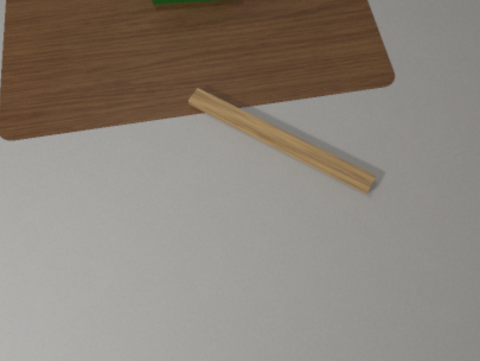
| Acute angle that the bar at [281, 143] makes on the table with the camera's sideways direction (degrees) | 30 |
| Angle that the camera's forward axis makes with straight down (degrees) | 24 |
